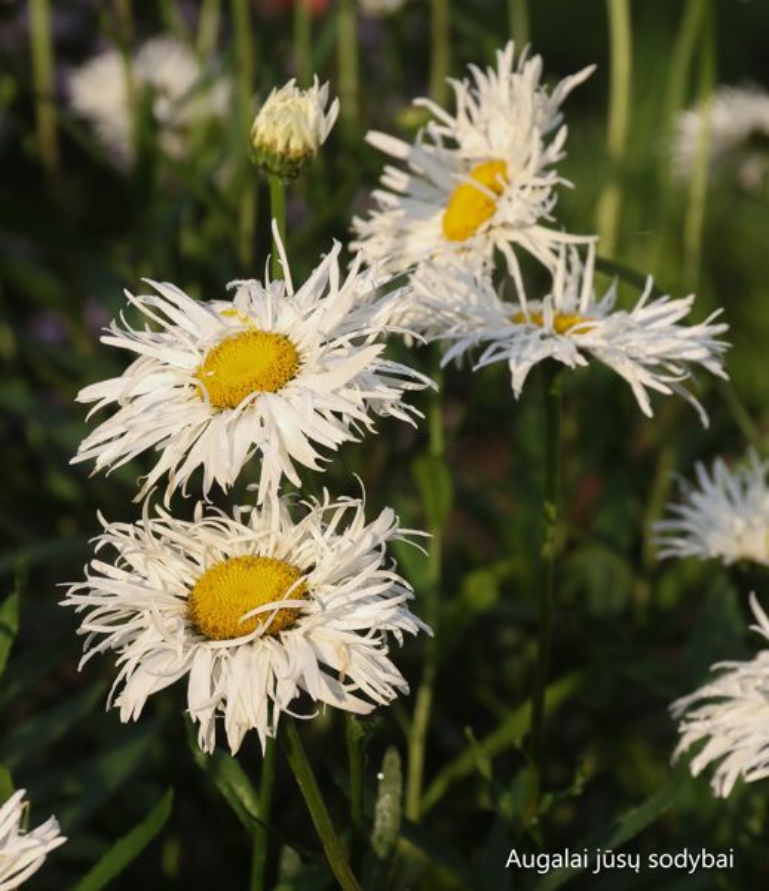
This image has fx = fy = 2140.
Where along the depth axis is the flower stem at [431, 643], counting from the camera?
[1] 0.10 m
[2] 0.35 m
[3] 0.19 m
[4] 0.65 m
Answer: 4
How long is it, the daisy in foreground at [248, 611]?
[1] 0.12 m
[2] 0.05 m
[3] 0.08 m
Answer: 3
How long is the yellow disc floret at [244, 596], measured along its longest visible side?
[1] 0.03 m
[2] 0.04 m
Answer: 1
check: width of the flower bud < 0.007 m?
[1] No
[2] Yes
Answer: 1
